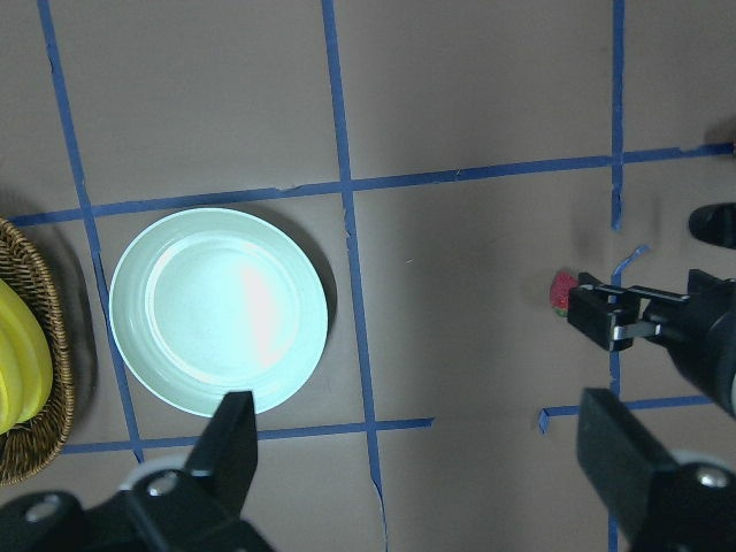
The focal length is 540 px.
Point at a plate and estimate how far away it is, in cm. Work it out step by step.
Pixel: (219, 305)
Edge pixels: (111, 318), (325, 303)
Size in pixels = √((325 - 111)² + (318 - 303)²) = 215 px
Physical size ≈ 19.5 cm
Depth = focal length · physical size / size in pixels = 540 · 19.5 / 215 = 49.0 cm
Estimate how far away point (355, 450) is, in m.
0.537
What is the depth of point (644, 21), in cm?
44.5
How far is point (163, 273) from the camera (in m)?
0.493
